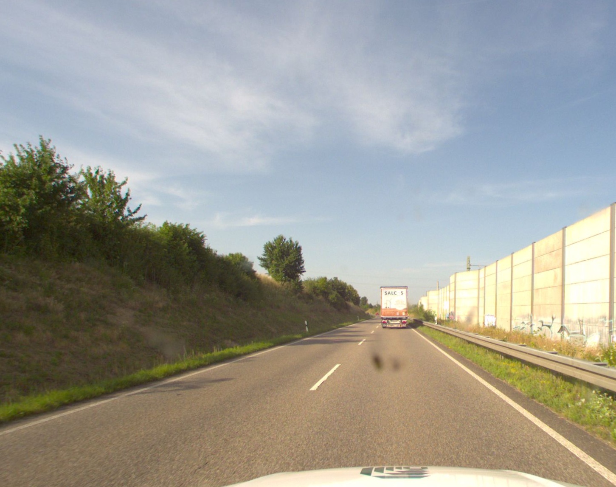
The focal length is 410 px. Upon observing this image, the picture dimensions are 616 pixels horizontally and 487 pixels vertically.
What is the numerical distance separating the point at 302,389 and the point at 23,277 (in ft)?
42.1

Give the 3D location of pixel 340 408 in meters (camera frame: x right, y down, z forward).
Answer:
(0.53, 2.63, 6.38)

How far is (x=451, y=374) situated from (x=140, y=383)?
23.6 feet

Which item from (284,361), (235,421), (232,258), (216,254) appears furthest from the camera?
(232,258)

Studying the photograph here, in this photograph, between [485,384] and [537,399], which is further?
[485,384]

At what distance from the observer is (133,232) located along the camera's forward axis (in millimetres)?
23353

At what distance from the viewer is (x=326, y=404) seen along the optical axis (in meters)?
6.77

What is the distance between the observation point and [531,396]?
6.26 meters

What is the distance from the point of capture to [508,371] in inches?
358

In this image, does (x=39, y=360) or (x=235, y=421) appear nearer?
(x=235, y=421)

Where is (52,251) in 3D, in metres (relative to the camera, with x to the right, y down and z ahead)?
(-9.68, 0.52, 18.51)

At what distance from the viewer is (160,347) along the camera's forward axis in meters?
17.0

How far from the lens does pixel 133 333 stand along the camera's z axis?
55.3 feet

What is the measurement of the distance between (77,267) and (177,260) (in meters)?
8.05

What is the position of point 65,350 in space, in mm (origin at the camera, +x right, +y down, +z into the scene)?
(-6853, 3174, 13216)

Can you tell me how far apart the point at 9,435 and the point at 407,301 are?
111 ft

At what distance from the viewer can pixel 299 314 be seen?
1904 inches

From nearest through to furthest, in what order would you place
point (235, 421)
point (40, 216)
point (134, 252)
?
point (235, 421) → point (40, 216) → point (134, 252)

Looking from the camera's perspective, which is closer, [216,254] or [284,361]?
[284,361]

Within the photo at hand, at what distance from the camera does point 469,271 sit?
48518 millimetres

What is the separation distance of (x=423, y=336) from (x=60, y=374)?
70.7 feet

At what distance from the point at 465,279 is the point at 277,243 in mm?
25833

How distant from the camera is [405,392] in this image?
746 centimetres
